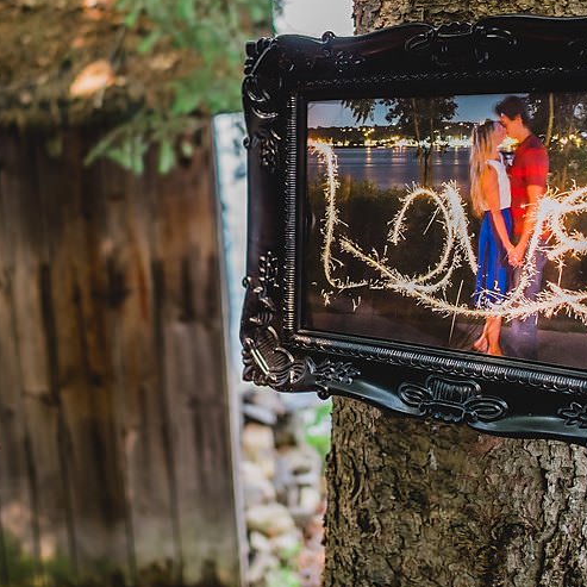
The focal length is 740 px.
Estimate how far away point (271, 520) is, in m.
4.770
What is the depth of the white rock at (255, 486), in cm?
510.5
